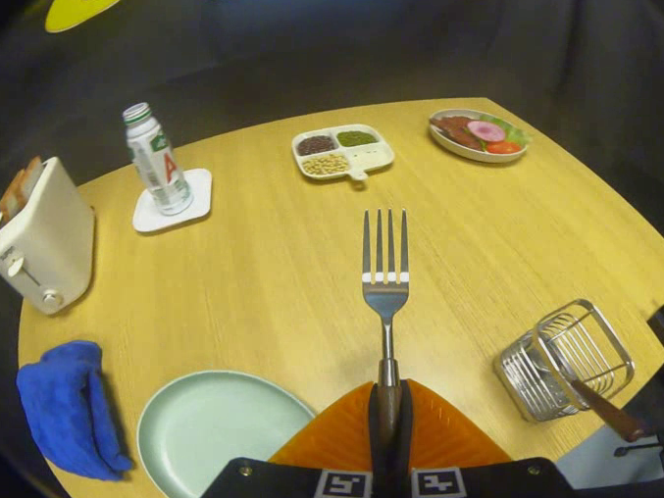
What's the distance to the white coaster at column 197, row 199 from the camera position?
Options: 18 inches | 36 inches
18 inches

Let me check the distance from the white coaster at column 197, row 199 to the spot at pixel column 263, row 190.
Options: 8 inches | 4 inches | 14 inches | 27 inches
4 inches

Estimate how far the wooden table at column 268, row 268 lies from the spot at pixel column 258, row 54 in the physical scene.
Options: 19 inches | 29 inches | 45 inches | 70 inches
19 inches

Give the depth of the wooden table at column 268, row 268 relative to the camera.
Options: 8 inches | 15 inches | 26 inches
15 inches

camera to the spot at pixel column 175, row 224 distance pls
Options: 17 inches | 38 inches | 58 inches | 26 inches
17 inches

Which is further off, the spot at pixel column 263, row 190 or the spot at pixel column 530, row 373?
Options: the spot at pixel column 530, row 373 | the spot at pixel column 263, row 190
the spot at pixel column 263, row 190

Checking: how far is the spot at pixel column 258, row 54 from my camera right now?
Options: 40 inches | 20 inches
20 inches

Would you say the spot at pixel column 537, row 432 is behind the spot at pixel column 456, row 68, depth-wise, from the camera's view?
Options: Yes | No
No

